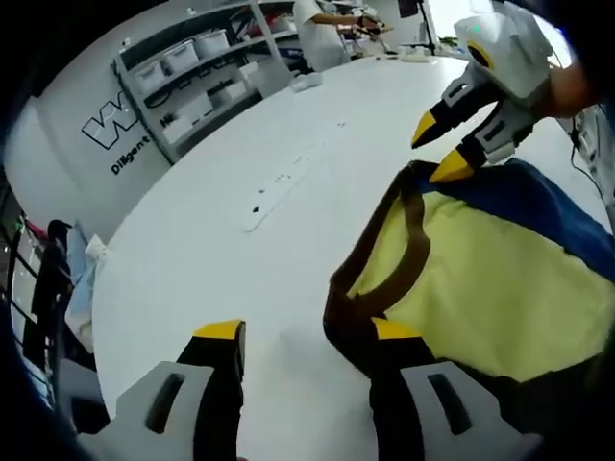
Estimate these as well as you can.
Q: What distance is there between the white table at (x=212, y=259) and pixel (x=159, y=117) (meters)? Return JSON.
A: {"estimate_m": 2.331}
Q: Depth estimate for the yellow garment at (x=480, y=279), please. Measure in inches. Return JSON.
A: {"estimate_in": 4.6}
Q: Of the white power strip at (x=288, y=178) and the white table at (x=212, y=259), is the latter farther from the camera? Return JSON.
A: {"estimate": false}
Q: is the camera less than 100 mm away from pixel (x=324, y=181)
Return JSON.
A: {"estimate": false}
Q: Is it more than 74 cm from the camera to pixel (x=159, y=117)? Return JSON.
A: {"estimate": true}
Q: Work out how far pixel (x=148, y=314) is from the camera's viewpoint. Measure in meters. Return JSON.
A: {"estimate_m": 0.200}
